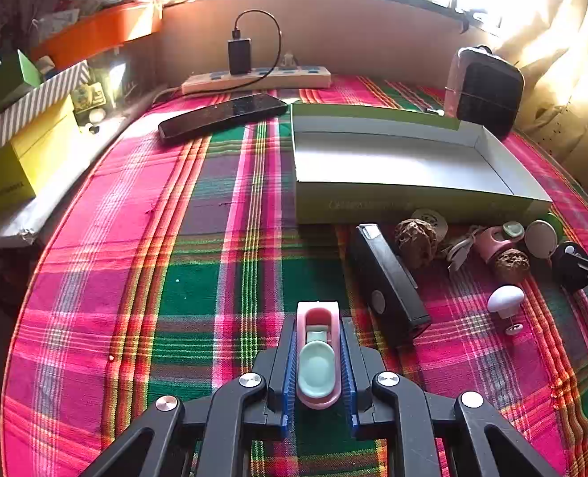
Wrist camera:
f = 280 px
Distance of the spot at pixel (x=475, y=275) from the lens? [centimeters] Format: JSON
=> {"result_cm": 16.0}
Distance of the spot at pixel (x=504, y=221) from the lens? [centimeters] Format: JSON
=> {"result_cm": 18.7}
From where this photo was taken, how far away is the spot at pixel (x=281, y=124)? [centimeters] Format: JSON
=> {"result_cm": 30.4}
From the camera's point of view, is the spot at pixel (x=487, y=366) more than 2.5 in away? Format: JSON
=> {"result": true}
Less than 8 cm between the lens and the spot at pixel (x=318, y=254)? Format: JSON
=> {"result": false}
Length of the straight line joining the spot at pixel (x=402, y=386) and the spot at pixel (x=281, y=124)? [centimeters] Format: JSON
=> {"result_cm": 30.0}
